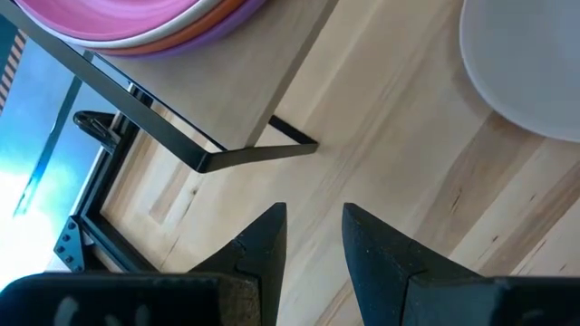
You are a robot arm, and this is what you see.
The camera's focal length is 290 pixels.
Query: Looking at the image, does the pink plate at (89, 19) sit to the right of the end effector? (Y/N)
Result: N.
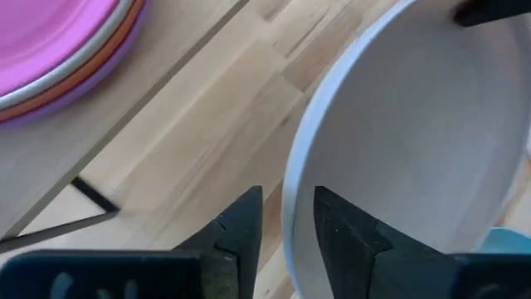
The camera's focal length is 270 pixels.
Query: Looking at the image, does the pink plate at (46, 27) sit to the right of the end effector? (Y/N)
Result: N.
